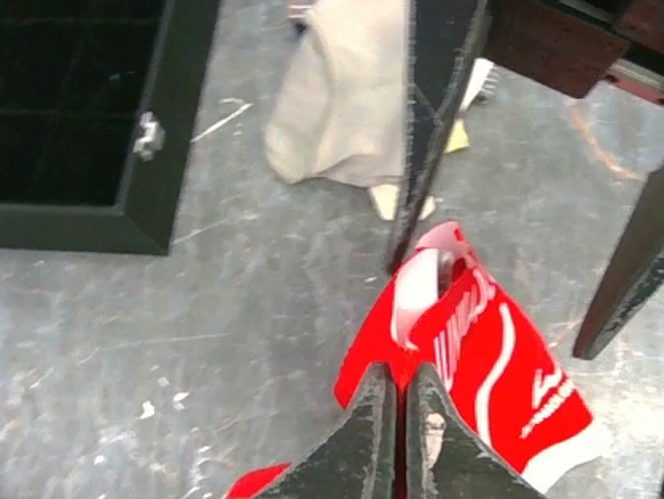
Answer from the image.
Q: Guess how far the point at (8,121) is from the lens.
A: 55.3 centimeters
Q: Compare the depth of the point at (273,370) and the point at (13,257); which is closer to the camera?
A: the point at (273,370)
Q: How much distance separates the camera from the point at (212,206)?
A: 55.4 centimeters
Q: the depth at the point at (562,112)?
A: 52.4 centimeters
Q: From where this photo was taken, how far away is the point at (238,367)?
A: 50.0 centimeters
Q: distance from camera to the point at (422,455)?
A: 8.9 centimeters
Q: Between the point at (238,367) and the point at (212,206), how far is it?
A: 13.2 centimeters
